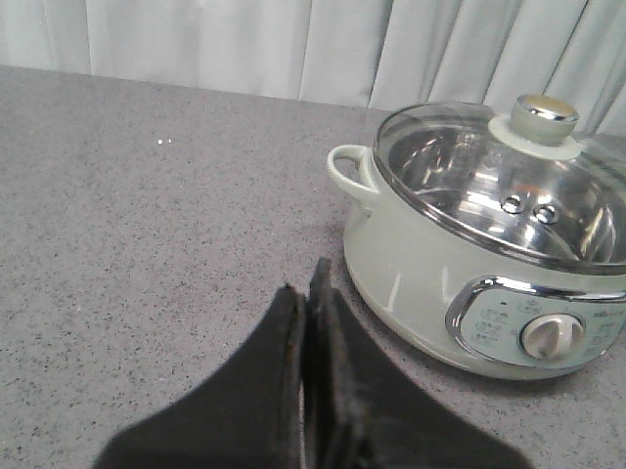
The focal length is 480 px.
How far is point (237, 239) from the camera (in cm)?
47.7
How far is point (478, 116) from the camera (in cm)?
47.5
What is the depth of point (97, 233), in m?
0.46
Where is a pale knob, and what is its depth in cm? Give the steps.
Position in the image: (551, 337)
Edge pixels: (521, 337), (582, 337)
Apparent span = 582 − 521 = 61 px
Physical span ≈ 3.9 cm
Distance = focal length × physical span ÷ apparent span = 480 × 3.9 ÷ 61 = 30.7 cm
